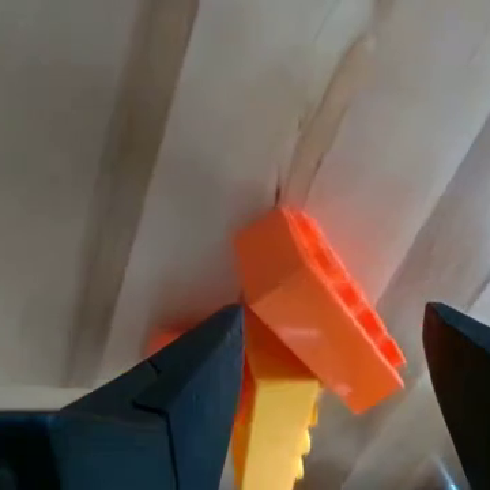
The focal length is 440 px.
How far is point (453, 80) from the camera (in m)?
0.122
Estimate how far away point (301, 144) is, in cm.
12.1
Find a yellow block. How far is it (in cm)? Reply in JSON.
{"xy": [278, 400], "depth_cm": 12.5}
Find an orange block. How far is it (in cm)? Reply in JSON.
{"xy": [302, 293], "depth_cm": 10.9}
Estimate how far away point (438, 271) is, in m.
0.163
